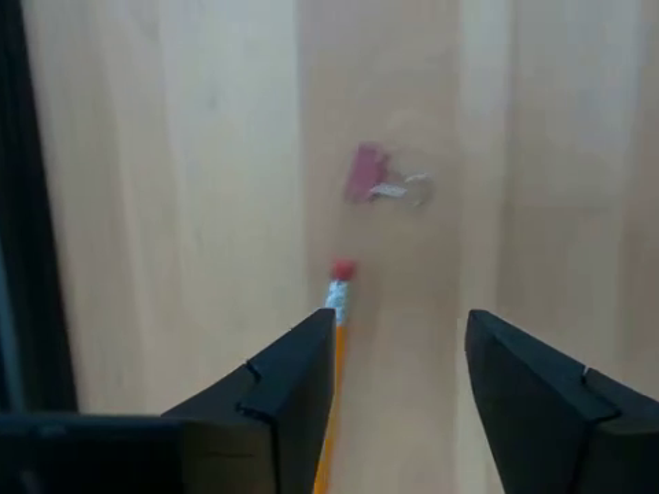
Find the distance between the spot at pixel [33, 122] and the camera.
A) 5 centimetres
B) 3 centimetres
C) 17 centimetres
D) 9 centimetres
C

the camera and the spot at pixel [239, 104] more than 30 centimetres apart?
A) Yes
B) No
B

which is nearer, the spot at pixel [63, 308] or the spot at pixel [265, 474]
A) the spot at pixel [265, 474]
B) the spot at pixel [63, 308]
A

